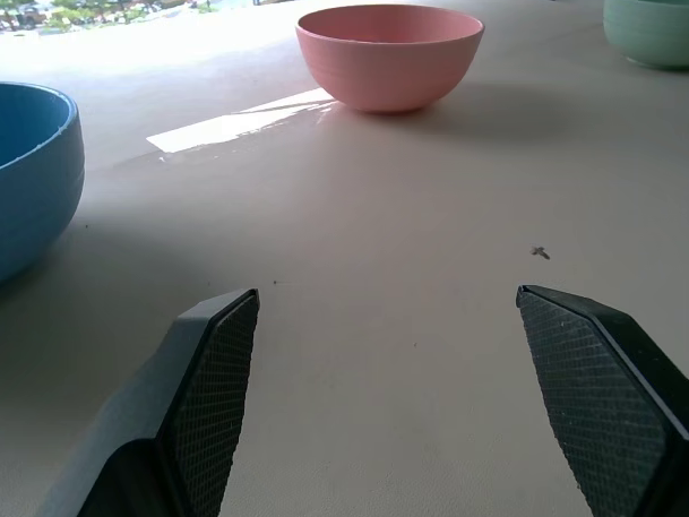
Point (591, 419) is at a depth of 7.4 centimeters.
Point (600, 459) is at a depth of 7.1 centimeters.
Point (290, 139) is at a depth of 33.2 centimeters.
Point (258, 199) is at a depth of 26.4 centimeters.
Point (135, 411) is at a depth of 6.2 centimeters.
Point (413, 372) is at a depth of 16.0 centimeters.
